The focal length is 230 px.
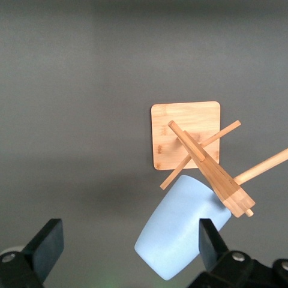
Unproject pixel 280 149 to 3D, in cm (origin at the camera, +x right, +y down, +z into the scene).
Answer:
(34.5, 1.4, 58.4)

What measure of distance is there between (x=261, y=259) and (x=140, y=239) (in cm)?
54.8

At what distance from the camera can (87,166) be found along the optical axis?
1.912 ft

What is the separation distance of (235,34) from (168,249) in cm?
48.5

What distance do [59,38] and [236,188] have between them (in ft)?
1.60

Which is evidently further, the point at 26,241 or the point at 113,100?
the point at 26,241

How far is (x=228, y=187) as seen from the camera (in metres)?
0.25

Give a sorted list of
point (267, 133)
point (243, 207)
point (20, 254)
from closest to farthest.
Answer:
point (20, 254) < point (243, 207) < point (267, 133)

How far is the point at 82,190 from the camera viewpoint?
59.6 centimetres

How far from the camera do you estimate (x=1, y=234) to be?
62.1cm

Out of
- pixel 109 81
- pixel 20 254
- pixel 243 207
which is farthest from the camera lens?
pixel 109 81

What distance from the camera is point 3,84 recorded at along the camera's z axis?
53.7cm

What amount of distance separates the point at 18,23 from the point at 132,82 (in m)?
0.28

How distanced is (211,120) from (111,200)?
1.061 ft

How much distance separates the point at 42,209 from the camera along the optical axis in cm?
60.6

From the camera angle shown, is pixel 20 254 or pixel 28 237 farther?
pixel 28 237

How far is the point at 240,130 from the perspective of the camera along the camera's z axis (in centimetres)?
57.1

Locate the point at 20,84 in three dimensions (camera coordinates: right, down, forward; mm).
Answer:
(-290, -140, 537)

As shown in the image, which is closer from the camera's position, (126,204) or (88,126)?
(88,126)

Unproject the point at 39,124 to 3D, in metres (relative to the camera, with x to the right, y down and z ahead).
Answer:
(-0.252, -0.047, 0.558)

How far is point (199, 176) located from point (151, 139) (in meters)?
0.16

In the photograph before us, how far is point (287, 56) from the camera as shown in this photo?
1.754 feet

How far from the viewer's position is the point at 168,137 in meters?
0.56
